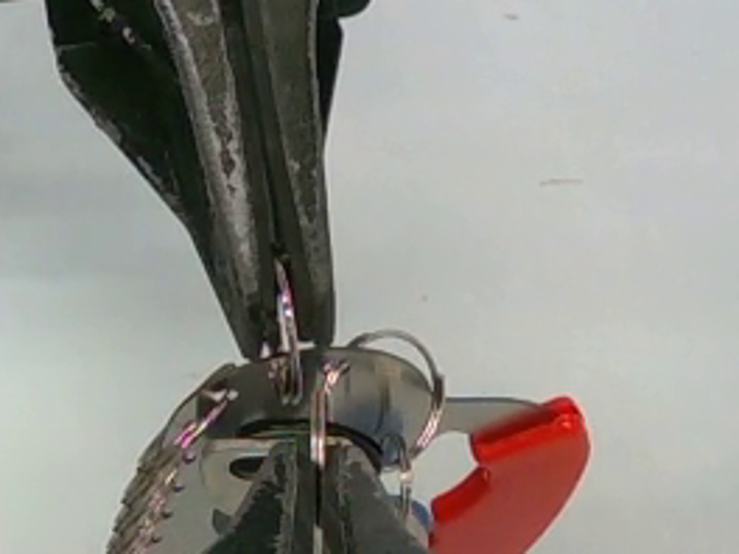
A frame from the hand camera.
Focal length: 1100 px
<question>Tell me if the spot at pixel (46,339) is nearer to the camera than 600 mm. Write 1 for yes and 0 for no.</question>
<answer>1</answer>
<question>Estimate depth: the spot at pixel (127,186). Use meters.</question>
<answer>0.557</answer>
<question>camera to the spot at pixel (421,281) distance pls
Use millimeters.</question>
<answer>559</answer>
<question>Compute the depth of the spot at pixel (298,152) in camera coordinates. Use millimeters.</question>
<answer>157</answer>
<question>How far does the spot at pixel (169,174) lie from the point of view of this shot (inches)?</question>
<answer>7.1</answer>
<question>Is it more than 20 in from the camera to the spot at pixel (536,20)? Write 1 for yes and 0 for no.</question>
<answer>1</answer>
